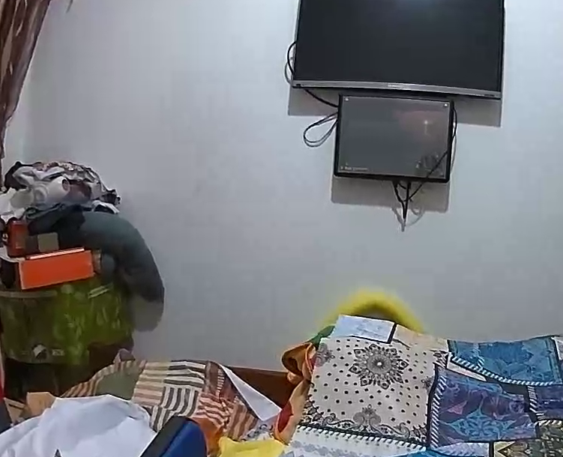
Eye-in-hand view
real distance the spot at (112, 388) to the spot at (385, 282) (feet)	3.3
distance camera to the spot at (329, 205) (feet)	5.5
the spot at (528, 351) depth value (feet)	3.0
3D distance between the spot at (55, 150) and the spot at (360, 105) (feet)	4.6
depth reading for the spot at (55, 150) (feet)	6.4
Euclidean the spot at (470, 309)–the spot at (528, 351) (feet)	2.2
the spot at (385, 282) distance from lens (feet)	5.4
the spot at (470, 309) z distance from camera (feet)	5.1
